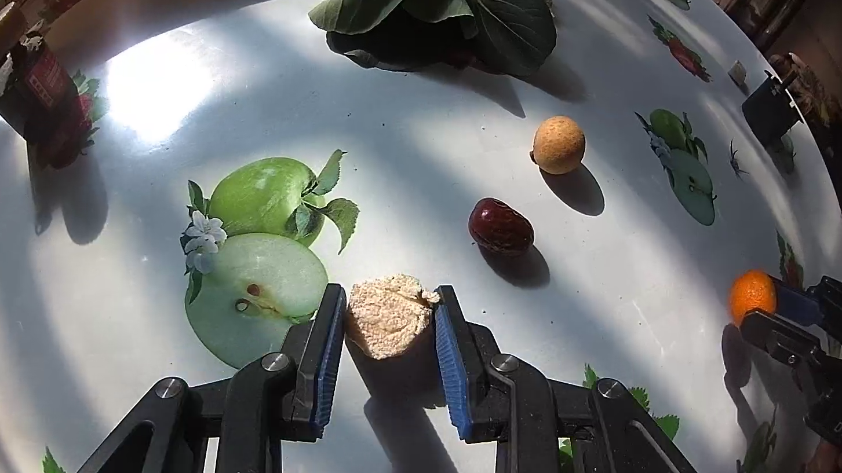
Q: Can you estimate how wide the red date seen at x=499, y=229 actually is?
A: 1.9 cm.
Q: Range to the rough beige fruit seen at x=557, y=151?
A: 14.6 cm.
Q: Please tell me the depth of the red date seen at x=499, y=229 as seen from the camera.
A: 13.3 cm.
